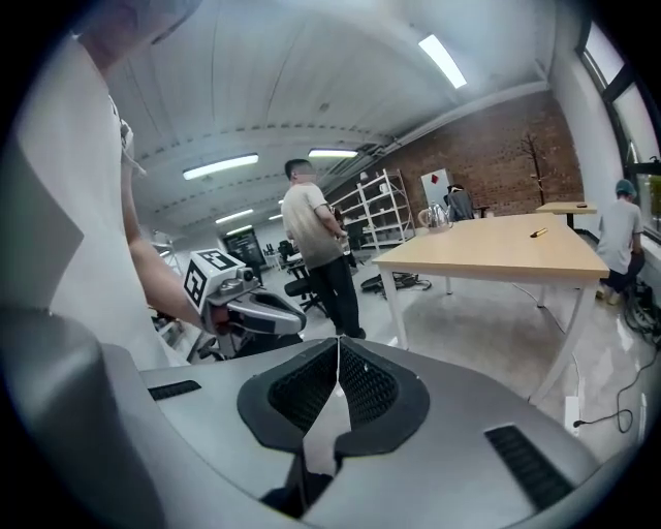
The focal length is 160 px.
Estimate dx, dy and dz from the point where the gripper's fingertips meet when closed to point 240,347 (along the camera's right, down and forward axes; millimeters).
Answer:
(-138, 79, 102)

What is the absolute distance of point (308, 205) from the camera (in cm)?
100.6

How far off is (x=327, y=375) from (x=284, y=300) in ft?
0.548

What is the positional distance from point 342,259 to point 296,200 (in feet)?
1.690

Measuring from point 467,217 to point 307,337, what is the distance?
241.0 centimetres

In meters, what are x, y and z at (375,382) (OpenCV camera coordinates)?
(0.022, 0.060, 0.066)

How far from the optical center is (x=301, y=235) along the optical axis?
1072mm

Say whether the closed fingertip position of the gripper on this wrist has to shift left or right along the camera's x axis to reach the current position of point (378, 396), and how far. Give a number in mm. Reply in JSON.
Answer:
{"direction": "right", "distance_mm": 30}

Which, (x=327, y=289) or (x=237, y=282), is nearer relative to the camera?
(x=237, y=282)

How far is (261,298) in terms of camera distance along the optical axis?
0.227m

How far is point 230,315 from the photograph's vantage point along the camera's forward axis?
184mm

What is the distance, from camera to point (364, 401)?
7.0 cm

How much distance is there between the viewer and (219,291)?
0.606 feet

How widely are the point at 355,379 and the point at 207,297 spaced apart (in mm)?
197

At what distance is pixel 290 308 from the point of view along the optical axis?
217mm

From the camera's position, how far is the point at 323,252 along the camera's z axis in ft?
3.490

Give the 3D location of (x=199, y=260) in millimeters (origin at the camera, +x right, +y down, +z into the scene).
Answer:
(-181, -4, 176)

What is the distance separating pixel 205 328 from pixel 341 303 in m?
0.990

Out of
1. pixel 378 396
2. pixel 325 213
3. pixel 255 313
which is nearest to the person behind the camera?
pixel 378 396

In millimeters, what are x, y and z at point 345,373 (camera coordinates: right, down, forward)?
(9, 72, 89)

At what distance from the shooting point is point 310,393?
7.3 centimetres

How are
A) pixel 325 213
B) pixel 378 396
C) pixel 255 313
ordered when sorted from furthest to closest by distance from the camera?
pixel 325 213 → pixel 255 313 → pixel 378 396

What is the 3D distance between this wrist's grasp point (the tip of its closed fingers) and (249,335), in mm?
169

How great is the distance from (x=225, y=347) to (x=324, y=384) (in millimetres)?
198

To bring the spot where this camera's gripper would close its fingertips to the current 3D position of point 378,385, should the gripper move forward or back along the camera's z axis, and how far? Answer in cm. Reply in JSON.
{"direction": "back", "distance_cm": 4.2}

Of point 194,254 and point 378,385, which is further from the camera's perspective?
point 194,254

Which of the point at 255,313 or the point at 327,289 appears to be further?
the point at 327,289
